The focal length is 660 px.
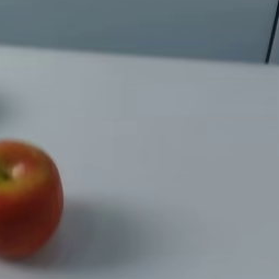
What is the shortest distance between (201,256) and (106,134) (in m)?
0.157

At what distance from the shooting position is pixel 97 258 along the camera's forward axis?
0.488 metres

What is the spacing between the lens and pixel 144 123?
612 mm

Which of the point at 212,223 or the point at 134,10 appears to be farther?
the point at 134,10

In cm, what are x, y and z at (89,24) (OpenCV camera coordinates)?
(-6.6, -15.1, 89.4)

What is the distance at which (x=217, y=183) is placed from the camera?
0.557 meters

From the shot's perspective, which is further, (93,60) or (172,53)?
(172,53)

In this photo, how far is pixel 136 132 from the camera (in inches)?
23.63

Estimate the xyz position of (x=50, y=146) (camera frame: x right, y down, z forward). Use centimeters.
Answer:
(-7.7, 0.6, 57.8)

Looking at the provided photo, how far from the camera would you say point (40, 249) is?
490 mm

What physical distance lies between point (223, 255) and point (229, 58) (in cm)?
45.3

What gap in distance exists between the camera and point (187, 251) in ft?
1.637

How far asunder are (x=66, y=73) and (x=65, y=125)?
8.1 centimetres

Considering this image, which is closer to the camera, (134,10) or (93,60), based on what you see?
(93,60)

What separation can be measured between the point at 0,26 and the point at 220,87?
1.239 ft

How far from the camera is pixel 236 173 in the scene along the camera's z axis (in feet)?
1.865

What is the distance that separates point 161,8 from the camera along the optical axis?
34.11 inches
